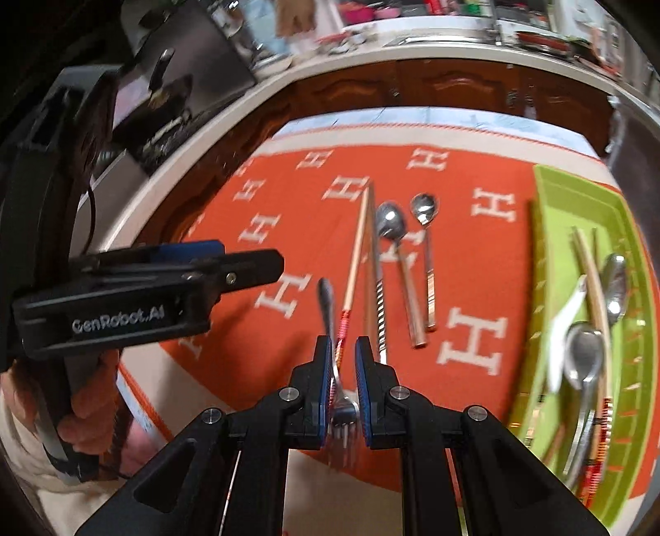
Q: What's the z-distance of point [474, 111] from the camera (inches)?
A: It's roughly 13.4 in from the lens.
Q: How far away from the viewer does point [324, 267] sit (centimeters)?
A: 23.5 cm from the camera.
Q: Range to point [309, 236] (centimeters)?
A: Roughly 26.4 cm from the viewpoint.
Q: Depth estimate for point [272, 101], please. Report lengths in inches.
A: The depth is 22.8 in.
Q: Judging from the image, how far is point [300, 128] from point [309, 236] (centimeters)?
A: roughly 34.8 cm
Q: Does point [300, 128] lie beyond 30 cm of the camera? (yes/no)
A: yes
